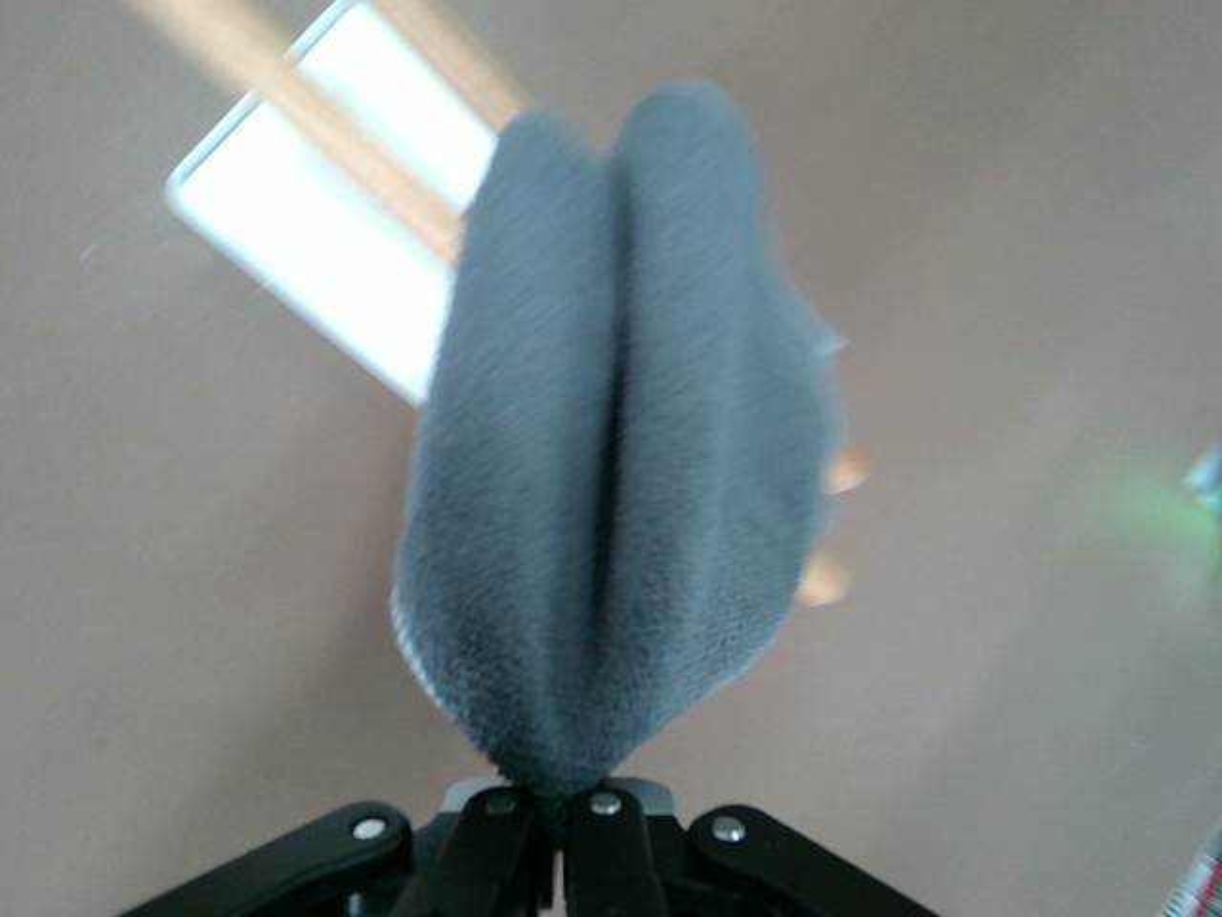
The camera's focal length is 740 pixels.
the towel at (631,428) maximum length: 143 millimeters
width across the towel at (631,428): 77 millimeters
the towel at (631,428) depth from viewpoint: 133 millimeters
